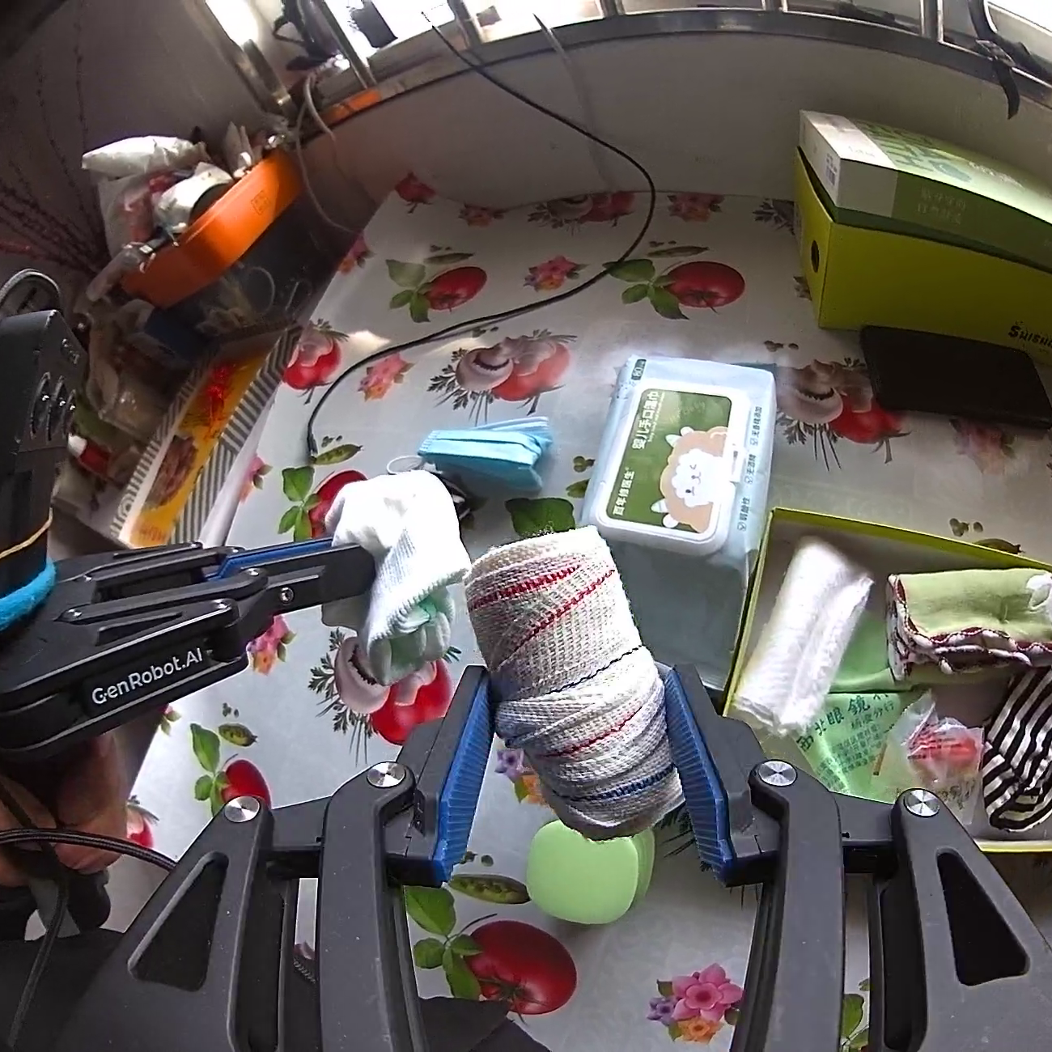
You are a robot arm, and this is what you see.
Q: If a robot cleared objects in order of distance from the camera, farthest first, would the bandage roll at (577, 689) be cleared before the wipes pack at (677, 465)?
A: No.
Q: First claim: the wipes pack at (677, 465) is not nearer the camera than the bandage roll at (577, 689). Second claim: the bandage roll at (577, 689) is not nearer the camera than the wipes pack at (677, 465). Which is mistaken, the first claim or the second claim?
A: The second claim.
